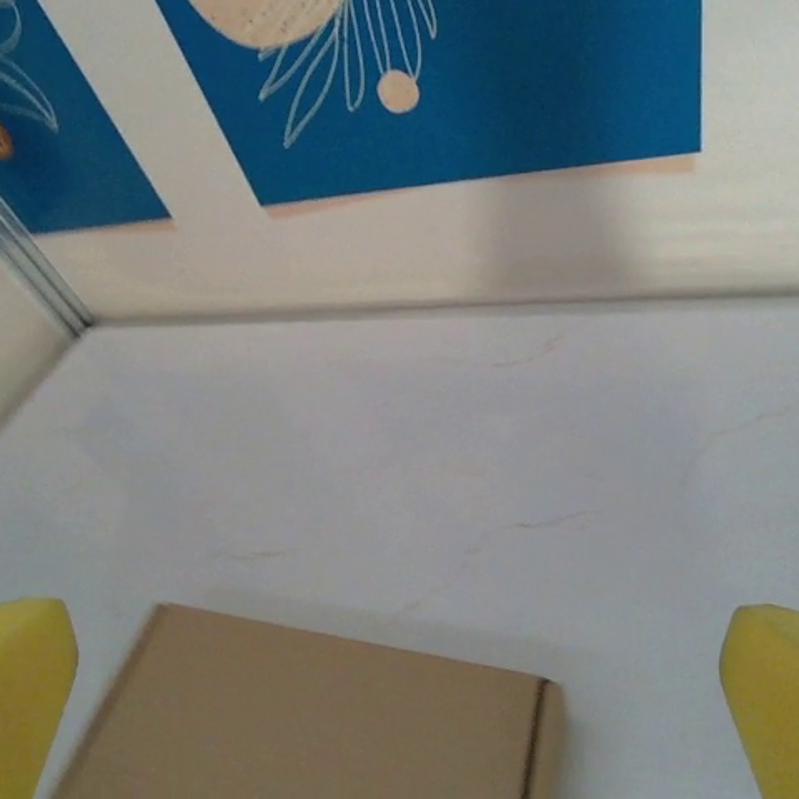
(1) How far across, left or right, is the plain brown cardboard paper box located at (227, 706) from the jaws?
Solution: Left by 103 mm
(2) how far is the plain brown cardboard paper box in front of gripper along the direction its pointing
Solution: 204 mm
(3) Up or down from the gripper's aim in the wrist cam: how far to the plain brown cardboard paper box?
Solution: Down by 279 mm
